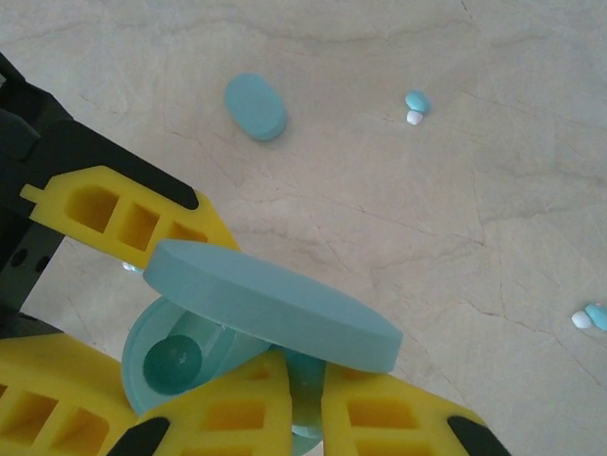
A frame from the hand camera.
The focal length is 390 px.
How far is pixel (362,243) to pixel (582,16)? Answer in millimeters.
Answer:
Just about 251 millimeters.
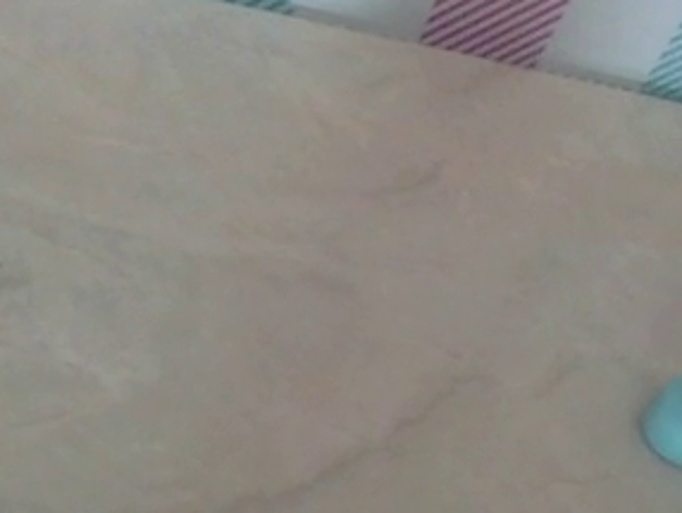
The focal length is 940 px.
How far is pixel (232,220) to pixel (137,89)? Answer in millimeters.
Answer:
Just about 98 millimeters.
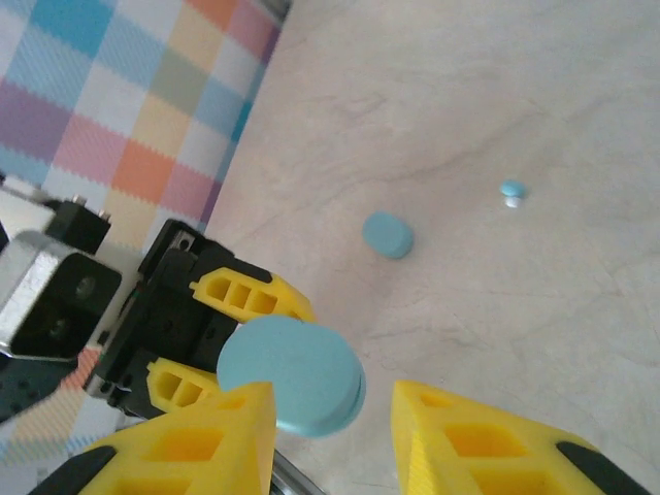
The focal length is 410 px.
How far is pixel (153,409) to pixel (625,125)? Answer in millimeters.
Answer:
Just about 407 millimeters.
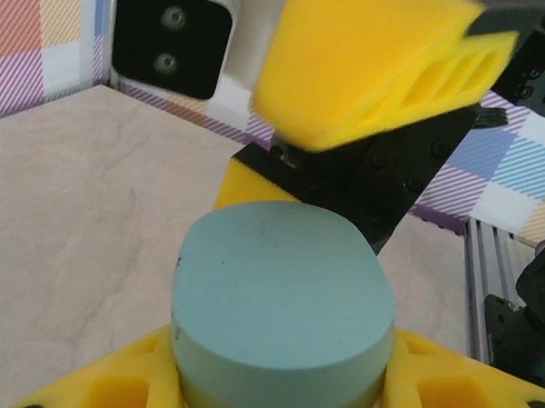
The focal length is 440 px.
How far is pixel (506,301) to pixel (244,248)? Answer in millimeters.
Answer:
Just about 601 millimeters.
